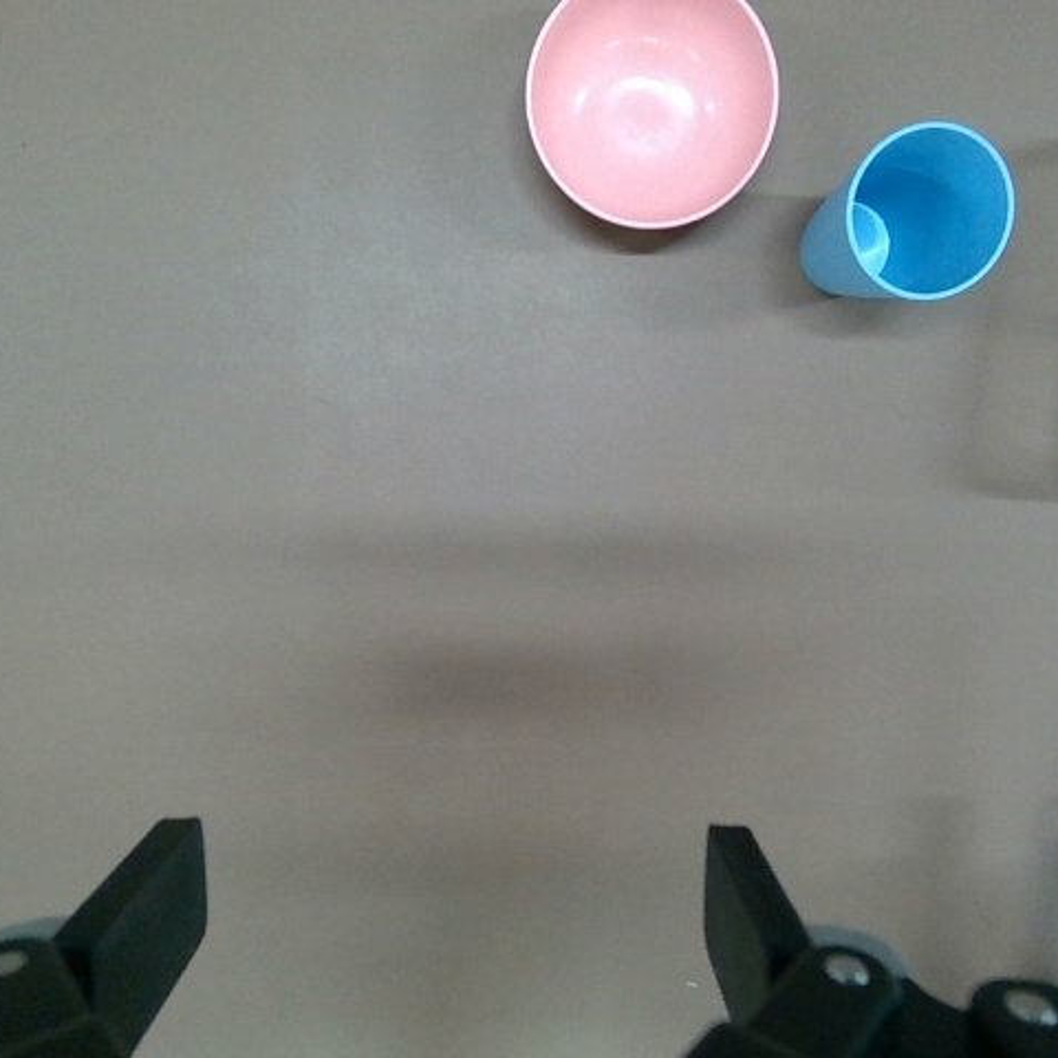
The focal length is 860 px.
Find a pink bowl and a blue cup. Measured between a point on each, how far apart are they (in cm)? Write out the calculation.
Pink bowl: pixel (653, 93), depth ≈ 48.4 cm
Blue cup: pixel (918, 225), depth ≈ 48.2 cm
Gap in the image plane ≈ 16.9 cm
Depth gap = 48.4 - 48.2 = 0.2 cm
Straight-line distance = √(gap in the image plane² + depth gap²) = √(16.9² + 0.2²) = 16.9 cm
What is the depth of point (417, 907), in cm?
57.8
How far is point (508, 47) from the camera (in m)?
0.492
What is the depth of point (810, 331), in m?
0.523
